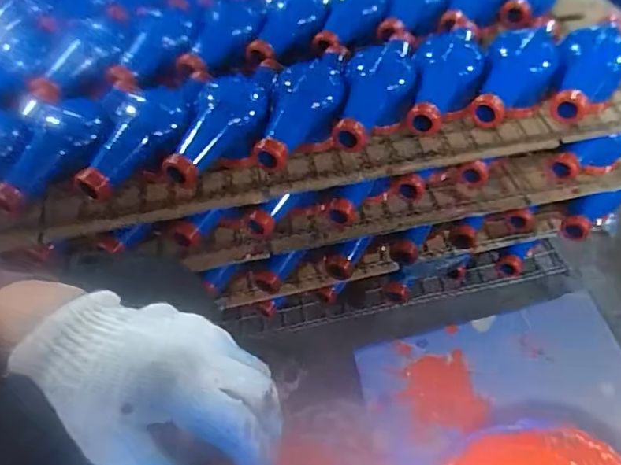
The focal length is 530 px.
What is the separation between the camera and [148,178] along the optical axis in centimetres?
64.7

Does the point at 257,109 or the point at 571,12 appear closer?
the point at 257,109

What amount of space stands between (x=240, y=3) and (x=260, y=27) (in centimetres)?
5.2

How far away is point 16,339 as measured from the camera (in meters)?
0.285

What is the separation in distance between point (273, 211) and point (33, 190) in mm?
290

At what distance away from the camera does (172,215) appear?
0.630 meters

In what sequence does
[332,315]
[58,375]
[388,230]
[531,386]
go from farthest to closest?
[332,315], [388,230], [531,386], [58,375]

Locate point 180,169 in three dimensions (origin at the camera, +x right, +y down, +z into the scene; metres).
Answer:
(-0.141, -0.068, 0.576)

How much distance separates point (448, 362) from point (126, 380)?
13.74 inches

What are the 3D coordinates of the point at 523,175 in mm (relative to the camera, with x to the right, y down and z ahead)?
(310, -82, 761)

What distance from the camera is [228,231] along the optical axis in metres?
0.729

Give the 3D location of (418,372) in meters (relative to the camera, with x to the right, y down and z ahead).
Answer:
(0.109, 0.141, 0.526)

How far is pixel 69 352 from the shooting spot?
27.7cm

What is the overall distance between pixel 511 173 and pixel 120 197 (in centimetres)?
54.0

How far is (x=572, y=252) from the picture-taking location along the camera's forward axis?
3.014 feet

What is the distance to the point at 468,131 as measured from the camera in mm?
682

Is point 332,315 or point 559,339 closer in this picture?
point 559,339

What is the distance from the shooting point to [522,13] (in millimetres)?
744

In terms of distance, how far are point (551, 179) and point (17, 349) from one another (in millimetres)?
700

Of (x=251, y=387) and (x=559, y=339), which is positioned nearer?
(x=251, y=387)

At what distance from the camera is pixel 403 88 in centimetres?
64.8

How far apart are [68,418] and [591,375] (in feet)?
1.466

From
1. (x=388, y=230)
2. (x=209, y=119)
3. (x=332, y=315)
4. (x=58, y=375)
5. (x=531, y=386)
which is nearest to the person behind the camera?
(x=58, y=375)
